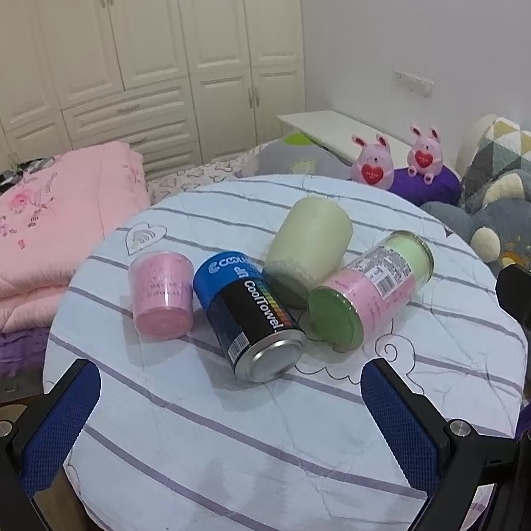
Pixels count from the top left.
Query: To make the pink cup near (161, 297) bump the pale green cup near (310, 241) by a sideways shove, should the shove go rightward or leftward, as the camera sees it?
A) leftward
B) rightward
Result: B)
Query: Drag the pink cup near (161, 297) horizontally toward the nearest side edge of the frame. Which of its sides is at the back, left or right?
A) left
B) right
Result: B)
